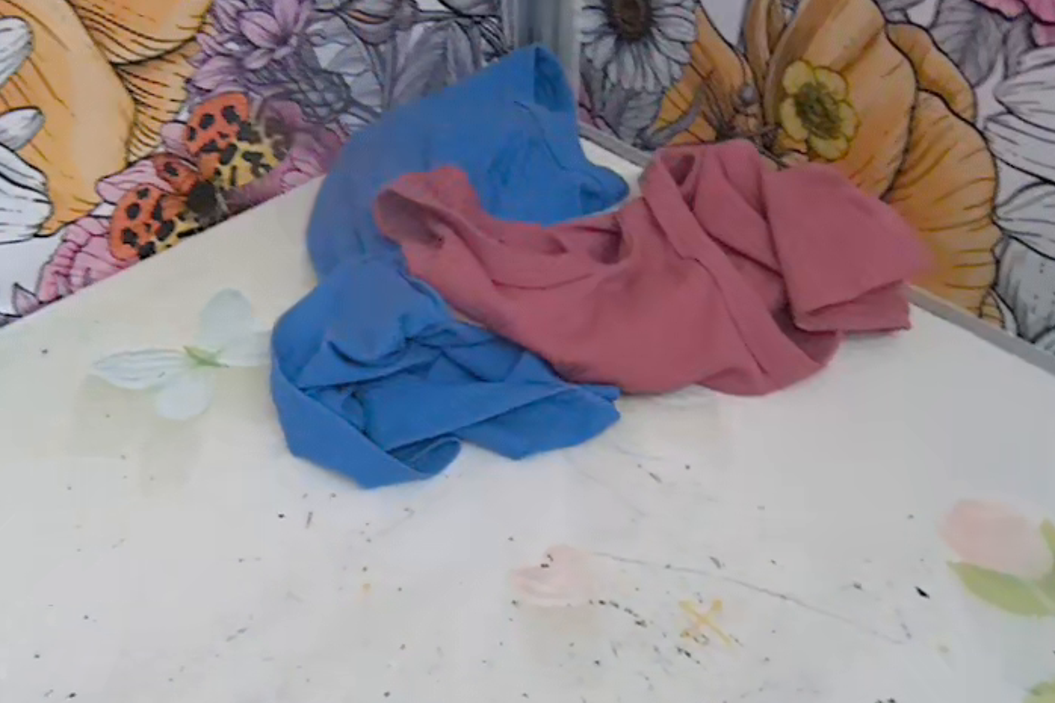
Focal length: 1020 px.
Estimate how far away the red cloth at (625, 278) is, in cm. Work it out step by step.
Real size ≈ 26.1 cm
Endpoints: (442, 295), (926, 251)
Apparent size = √((926 - 442)² + (295 - 251)²) = 486 px
Depth = focal length · real size / apparent size = 1020 · 26.1 / 486 = 54.8 cm
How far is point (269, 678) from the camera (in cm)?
44.7
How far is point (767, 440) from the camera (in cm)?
52.2
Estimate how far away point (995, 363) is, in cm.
54.6
